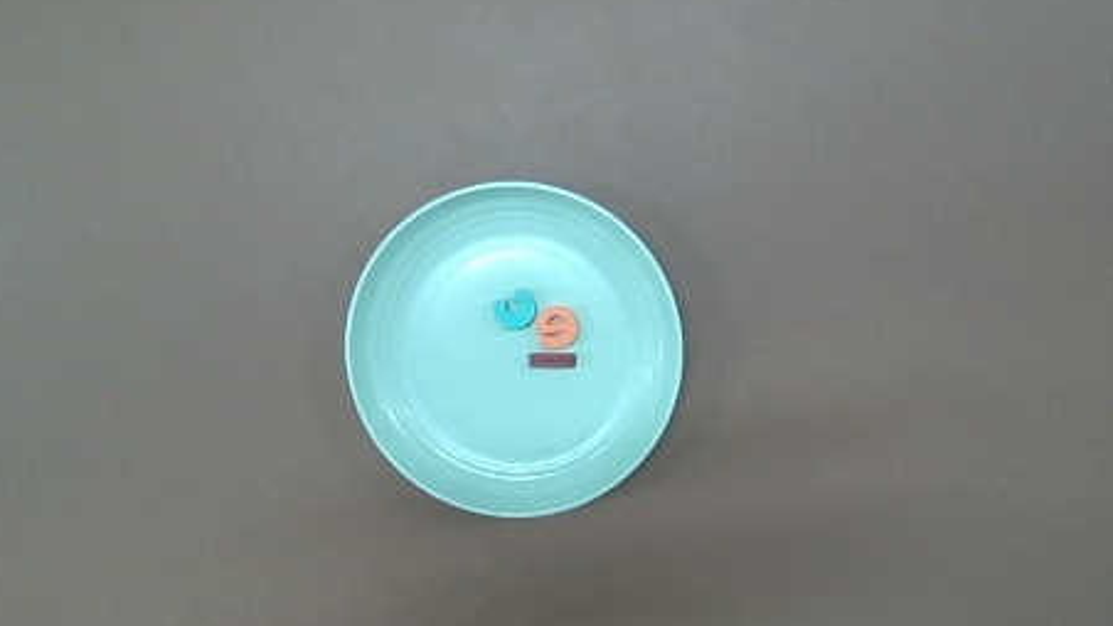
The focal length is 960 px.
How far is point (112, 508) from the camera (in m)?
0.60
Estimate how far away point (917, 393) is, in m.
0.58
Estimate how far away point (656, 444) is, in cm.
58.8
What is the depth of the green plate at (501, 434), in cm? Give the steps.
Actual size ≈ 19.7 cm
Edge pixels: (439, 199), (589, 499)
Apparent size = √((589 − 439)² + (499 − 199)²) = 335 px
Depth = focal length × actual size ÷ apparent size = 960 × 19.7 ÷ 335 = 56.5 cm
